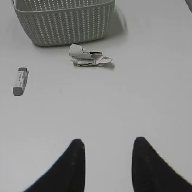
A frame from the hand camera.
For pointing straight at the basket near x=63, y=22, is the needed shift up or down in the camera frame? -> Up.
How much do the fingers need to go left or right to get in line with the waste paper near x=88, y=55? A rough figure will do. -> 0.04 meters left.
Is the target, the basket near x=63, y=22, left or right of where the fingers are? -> Left.
